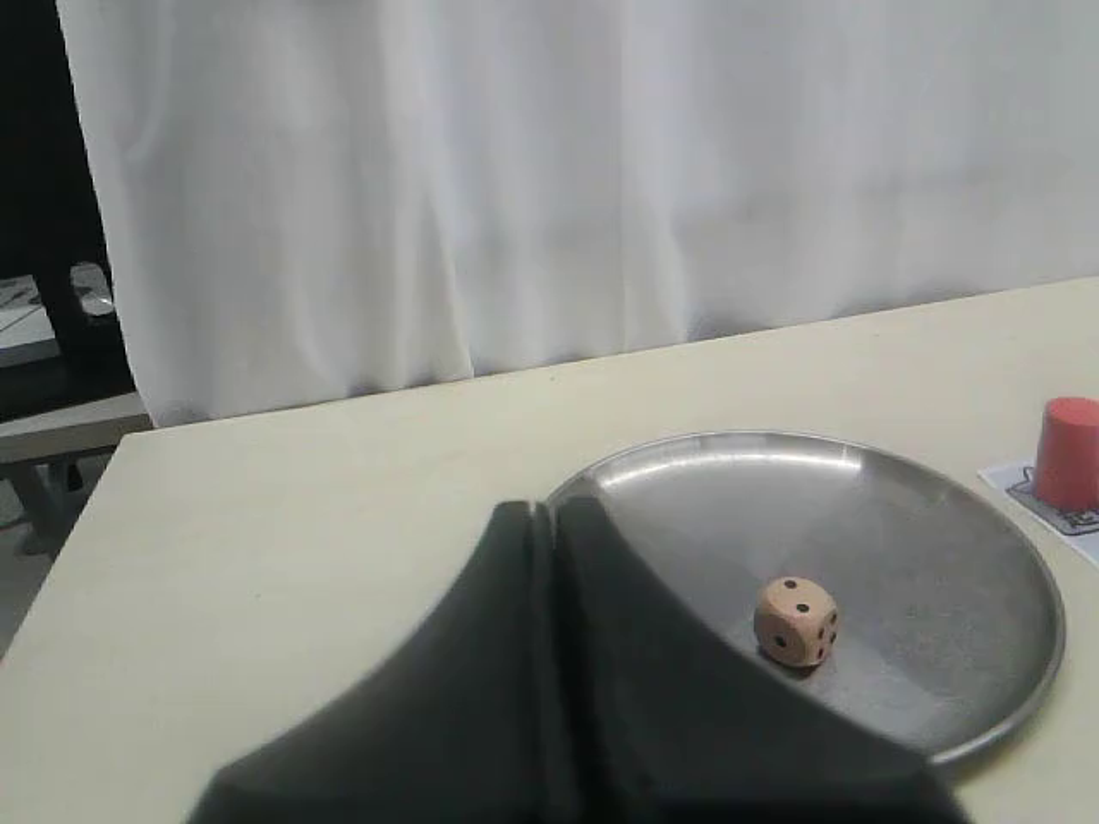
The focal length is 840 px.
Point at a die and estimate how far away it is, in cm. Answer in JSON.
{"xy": [795, 622], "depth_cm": 36.8}
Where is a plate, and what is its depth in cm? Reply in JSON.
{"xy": [962, 730], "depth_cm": 33.7}
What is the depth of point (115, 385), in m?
0.783
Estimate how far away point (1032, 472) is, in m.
0.507
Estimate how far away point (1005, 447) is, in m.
0.542
